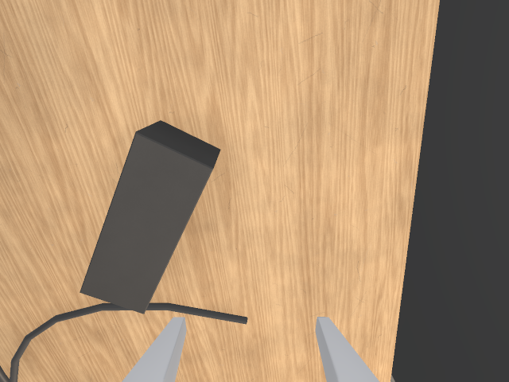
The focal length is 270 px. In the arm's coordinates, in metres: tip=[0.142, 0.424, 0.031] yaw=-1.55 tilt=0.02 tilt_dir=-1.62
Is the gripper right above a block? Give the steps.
Block: at (148, 214)
Going straight down, the gripper lands at: (249, 224)
Gap right in the picture ≈ -0.060 m
Gap up in the picture ≈ 0.032 m
Picture right, in the arm's axes = (cos(yaw), sin(yaw)) = (cos(-1.55), sin(-1.55)) = (0.021, -1.000)
Picture up, in the arm's axes = (-sin(yaw), cos(yaw)) = (1.000, 0.021)
Move = gap right × picture right + gap up × picture up = -0.060 × (0.021, -1.000) + 0.032 × (1.000, 0.021) = (0.031, 0.061) m
Goal = tip + move = (0.142, 0.424) + (0.031, 0.061) = (0.173, 0.485) m
Length of the move = √(0.031² + 0.061²) = 0.068 m
Lined up (within 0.02 m)? 0.068 ≥ 0.02, so no
